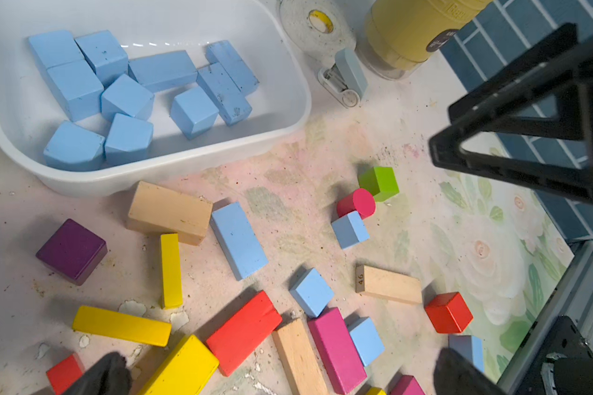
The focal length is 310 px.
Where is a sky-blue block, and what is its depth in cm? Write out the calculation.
Location: (231, 226)
Opposite edges: (222, 248), (254, 233)
Span in the image = √((254 − 222)² + (248 − 233)²) = 35 px
Physical span ≈ 3.0 cm
Distance from the camera = focal length × physical span / span in the image = 310 × 3.0 / 35 = 26.6 cm
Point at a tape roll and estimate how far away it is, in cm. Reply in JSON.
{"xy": [312, 20], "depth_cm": 45.5}
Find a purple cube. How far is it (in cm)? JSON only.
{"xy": [72, 252], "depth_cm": 20.9}
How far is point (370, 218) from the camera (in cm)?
36.4
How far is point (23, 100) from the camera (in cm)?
25.3
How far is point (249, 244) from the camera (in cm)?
27.6
